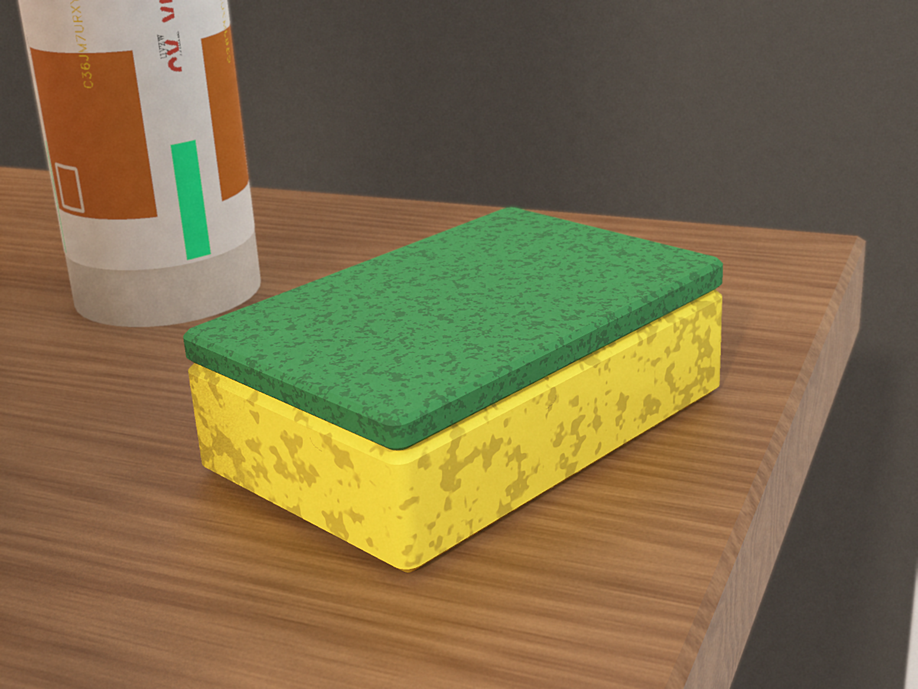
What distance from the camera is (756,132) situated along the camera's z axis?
2.032 feet

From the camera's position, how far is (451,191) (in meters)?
0.694

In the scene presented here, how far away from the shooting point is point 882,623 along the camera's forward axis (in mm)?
696

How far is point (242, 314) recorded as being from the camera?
25.4 cm

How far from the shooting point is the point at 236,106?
12.96 inches

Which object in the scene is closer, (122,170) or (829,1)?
(122,170)

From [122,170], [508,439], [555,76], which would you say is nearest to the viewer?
[508,439]

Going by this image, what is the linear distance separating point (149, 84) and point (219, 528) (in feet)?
0.384

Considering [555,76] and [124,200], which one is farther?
[555,76]

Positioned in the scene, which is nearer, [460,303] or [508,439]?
[508,439]

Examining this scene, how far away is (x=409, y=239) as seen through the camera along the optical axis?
379 millimetres

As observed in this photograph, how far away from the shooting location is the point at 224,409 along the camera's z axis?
245 mm

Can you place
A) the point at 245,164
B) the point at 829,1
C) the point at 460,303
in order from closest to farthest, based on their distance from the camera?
1. the point at 460,303
2. the point at 245,164
3. the point at 829,1

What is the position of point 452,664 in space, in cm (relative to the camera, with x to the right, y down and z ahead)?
(-0.1, 4.8, 20.1)

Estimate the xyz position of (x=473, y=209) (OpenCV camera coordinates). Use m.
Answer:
(0.004, -0.041, 0.400)

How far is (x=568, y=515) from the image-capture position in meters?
0.238

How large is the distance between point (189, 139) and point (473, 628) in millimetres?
156

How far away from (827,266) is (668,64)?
30.1cm

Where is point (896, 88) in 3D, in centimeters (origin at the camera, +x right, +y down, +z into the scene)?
(19.2, -11.3, 58.7)

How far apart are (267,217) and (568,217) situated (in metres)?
0.091

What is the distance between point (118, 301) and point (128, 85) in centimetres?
5.4

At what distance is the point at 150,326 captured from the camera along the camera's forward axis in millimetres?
329

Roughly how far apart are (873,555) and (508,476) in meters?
0.500
